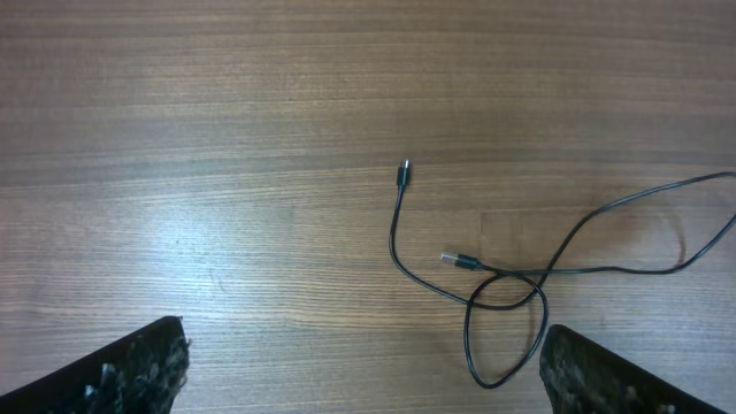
the small plug at <466, 262> along-axis distance ahead of gripper ... 0.193 m
the small plug at <466, 262> L/R of the jaws ... Right
